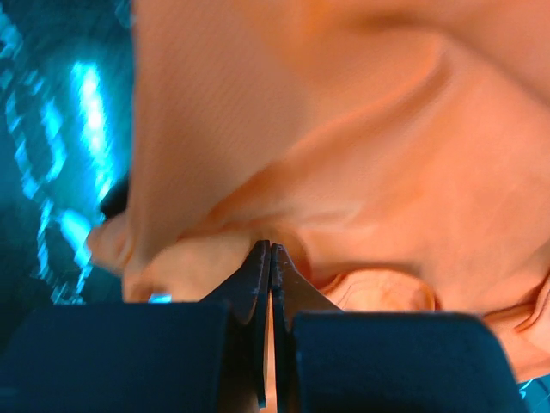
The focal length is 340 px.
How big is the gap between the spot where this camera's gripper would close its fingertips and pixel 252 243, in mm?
12

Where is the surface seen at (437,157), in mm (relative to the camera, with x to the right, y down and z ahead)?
(77, -25, 159)

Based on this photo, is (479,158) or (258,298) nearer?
(258,298)

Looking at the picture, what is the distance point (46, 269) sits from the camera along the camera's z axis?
0.456 ft

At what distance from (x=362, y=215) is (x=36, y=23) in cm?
14.2

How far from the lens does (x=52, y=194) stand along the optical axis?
124 millimetres

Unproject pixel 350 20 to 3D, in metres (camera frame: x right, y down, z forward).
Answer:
(0.026, -0.067, 0.118)

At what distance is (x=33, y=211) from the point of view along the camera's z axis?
0.126m

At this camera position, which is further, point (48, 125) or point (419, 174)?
point (419, 174)

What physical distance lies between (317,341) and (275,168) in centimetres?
10.9

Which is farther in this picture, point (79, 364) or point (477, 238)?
point (477, 238)

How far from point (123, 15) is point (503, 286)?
25.6cm

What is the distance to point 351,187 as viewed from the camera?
5.89 inches

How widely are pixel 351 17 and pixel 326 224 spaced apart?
3.44 inches

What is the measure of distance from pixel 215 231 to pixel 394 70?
0.322ft

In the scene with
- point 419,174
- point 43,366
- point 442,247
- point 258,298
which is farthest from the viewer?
point 442,247

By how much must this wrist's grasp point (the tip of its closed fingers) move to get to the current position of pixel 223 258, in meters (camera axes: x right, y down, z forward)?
(-0.022, 0.003, 0.005)

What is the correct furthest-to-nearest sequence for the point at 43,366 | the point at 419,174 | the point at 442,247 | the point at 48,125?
the point at 442,247
the point at 419,174
the point at 48,125
the point at 43,366

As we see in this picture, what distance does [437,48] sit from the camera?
125 mm

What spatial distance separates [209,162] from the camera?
0.127 metres

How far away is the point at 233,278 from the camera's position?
4.04 inches

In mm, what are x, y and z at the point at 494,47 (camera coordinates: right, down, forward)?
(90, -67, 137)

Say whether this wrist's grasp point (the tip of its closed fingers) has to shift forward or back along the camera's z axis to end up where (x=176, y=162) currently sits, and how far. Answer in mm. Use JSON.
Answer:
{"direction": "back", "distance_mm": 24}

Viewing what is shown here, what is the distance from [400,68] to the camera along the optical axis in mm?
126

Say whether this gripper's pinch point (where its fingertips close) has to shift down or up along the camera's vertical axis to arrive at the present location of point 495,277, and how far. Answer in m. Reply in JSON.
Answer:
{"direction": "down", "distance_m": 0.024}

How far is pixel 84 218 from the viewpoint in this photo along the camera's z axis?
0.132m

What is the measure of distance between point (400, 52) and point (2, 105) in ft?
0.450
